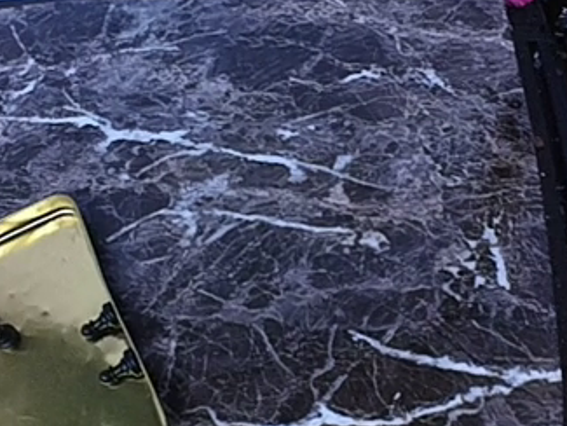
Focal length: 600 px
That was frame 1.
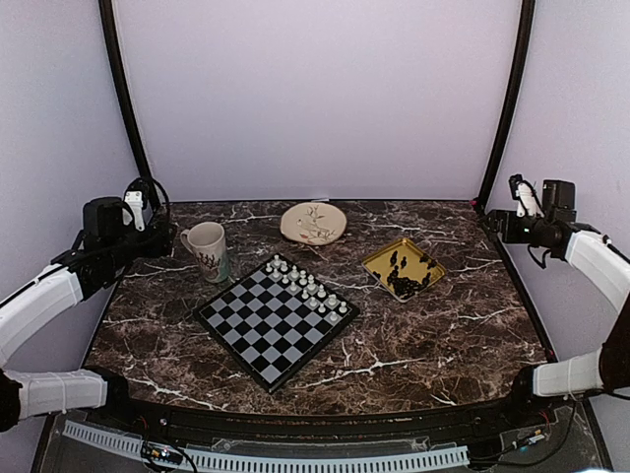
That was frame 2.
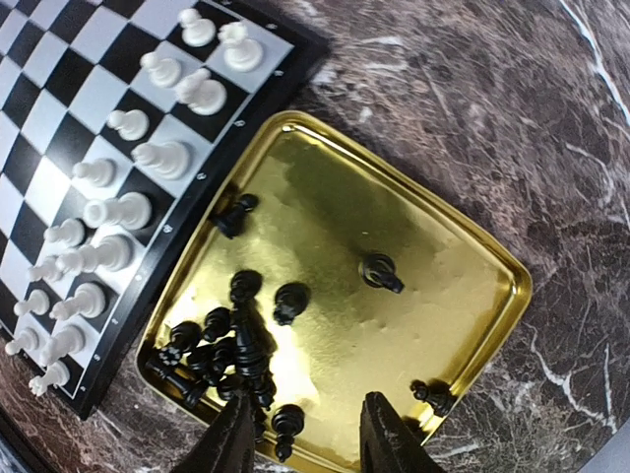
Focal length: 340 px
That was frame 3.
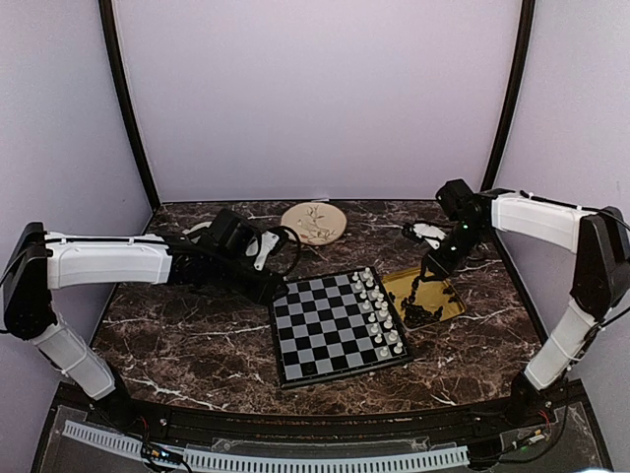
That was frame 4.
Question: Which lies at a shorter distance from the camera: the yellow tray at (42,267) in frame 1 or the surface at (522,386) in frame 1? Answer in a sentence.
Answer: Out of the yellow tray at (42,267) in frame 1 and the surface at (522,386) in frame 1, closest to the camera is the surface at (522,386) in frame 1.

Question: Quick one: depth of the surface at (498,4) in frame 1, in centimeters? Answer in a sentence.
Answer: By my estimate, the surface at (498,4) in frame 1 is 42.5 centimeters from the camera.

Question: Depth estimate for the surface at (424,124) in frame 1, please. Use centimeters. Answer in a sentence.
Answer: Seen from the camera, the surface at (424,124) in frame 1 lies at a depth of 37.4 centimeters.

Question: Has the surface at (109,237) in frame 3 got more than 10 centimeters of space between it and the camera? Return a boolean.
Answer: True

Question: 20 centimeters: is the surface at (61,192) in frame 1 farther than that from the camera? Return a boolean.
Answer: True

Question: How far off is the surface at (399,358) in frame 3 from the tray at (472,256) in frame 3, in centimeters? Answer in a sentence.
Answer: distance from the tray at (472,256) in frame 3 to the surface at (399,358) in frame 3 is roughly 7.1 centimeters

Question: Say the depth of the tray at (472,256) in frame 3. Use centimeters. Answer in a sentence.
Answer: The depth of the tray at (472,256) in frame 3 is 17.2 centimeters.

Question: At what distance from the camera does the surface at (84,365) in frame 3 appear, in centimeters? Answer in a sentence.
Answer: The camera is separated from the surface at (84,365) in frame 3 by 16.9 centimeters.

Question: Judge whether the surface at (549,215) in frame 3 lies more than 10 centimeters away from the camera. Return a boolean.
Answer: True

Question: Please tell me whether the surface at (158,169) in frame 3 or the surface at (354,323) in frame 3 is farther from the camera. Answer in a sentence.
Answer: Ranking the surface at (158,169) in frame 3 and the surface at (354,323) in frame 3 by depth, the farther comes out as the surface at (354,323) in frame 3.

